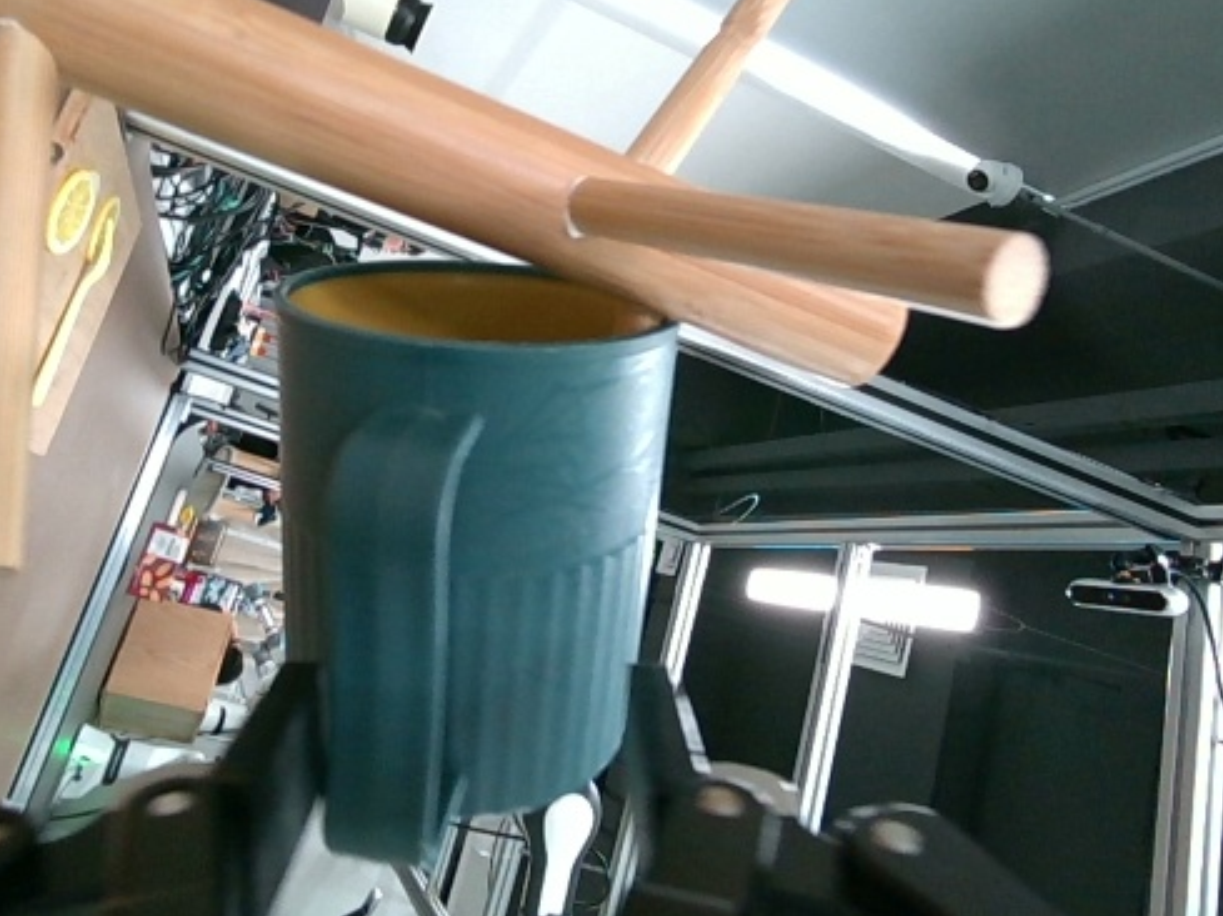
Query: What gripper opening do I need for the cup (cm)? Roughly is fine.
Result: 6
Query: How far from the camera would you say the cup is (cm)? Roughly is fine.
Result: 14
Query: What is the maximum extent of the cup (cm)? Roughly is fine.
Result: 10
